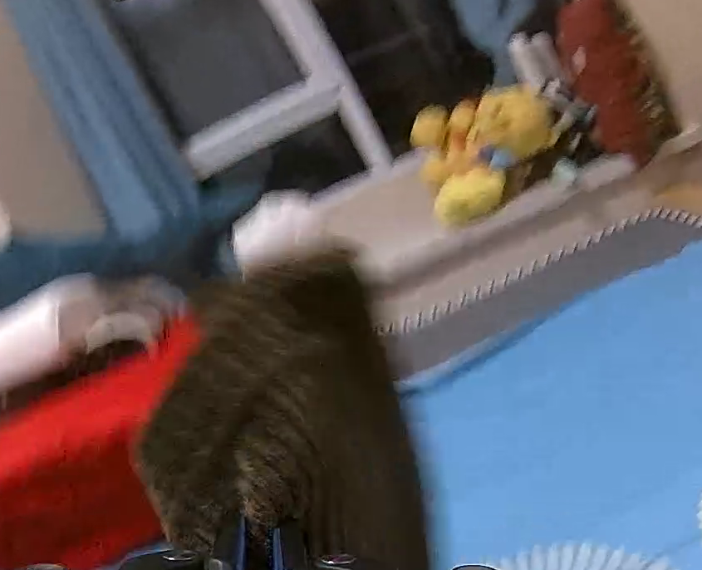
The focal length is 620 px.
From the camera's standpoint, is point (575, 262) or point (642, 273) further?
point (575, 262)

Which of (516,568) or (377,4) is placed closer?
(516,568)

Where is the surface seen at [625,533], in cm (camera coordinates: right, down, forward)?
(24.6, 20.2, 47.2)

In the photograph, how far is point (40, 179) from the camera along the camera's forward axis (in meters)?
1.500

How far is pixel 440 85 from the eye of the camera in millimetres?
2094

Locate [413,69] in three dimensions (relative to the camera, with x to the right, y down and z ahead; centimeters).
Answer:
(23.2, -75.5, 208.9)

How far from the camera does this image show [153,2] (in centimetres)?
204.1

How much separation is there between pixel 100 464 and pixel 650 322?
30.99 inches

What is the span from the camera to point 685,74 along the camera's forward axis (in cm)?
117.5

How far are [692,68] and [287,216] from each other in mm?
969

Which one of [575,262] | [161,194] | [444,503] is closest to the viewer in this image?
[444,503]

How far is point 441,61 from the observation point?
6.810ft

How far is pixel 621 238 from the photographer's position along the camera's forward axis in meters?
1.189

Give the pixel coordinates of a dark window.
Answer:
(234, 7)

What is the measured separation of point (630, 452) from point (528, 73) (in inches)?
51.60

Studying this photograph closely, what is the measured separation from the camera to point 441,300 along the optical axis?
51.16 inches

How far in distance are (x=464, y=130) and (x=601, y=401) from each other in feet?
2.832

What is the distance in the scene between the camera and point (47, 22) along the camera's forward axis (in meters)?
1.769
